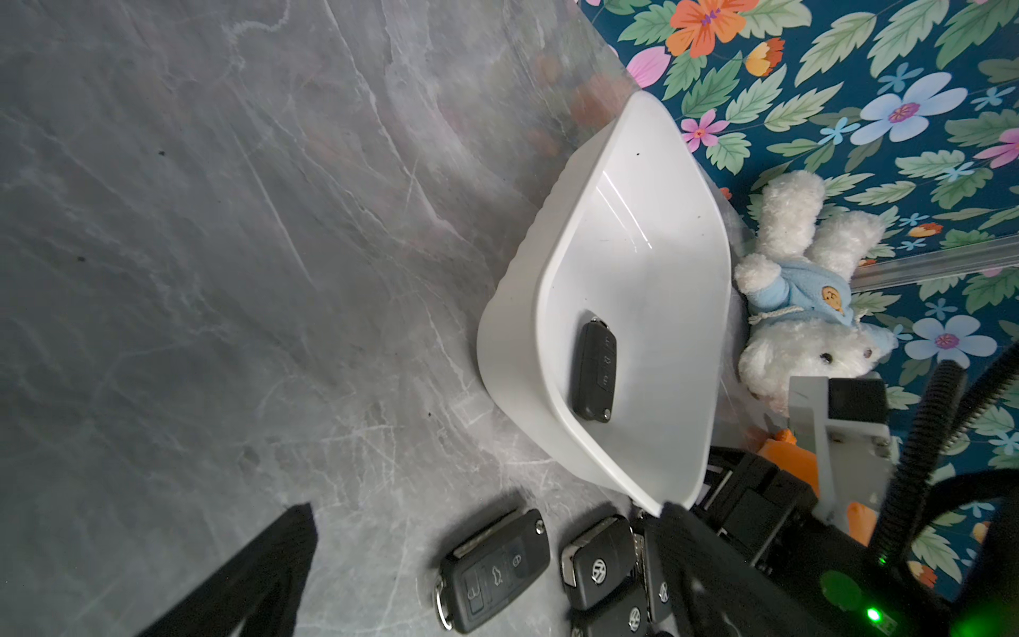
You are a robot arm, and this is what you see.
### Is the black fob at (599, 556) narrow enough for a 0.03 metres grip? Reply YES or NO.
NO

### Is the black car key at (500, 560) narrow enough to go between the gripper's fingers at their full opening of 0.02 metres? Reply YES or NO.
NO

